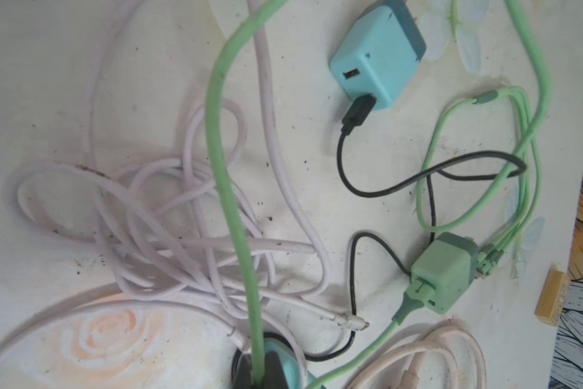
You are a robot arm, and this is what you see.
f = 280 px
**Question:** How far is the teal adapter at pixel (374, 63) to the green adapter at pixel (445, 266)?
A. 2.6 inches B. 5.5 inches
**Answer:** B

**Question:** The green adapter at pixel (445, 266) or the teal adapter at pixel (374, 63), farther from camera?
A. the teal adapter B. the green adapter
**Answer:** B

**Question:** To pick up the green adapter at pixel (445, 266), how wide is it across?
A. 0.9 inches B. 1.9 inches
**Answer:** B

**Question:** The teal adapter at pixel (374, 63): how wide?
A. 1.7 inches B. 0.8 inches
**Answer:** A

